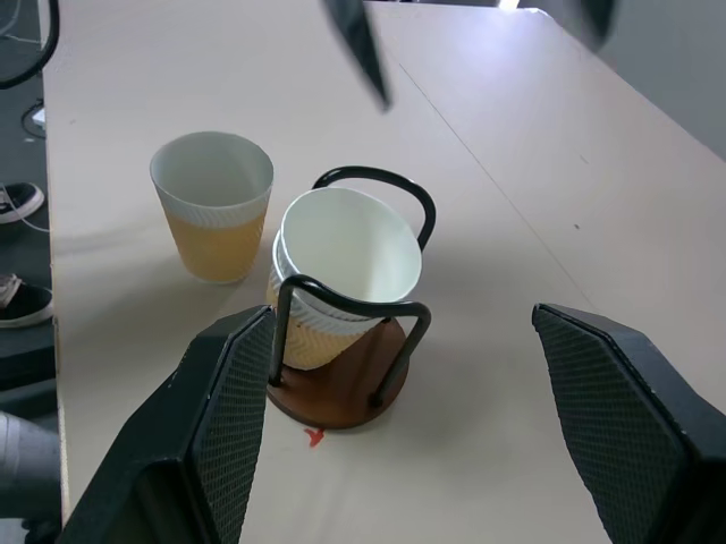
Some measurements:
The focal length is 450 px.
Question: How much jaw opening does the cup @ <210, 176> require? Use centimeters. A rough figure will do. Digits only.
Answer: 7

Question: how long is the thing, the cup @ <210, 176>
Use centimeters. A rough figure will do. Digits only.
Answer: 10

